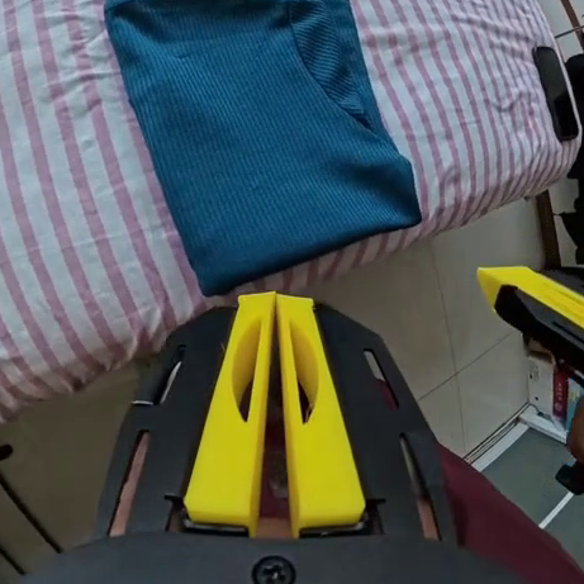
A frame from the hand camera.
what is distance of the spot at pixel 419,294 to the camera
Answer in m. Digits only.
1.355
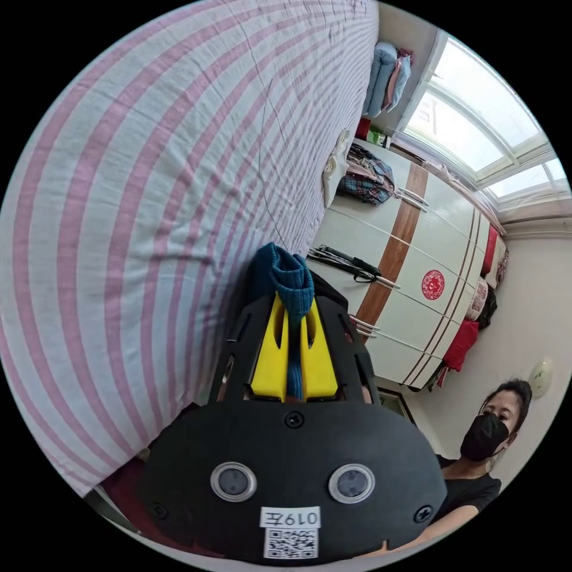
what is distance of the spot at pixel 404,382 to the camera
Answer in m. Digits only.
1.812
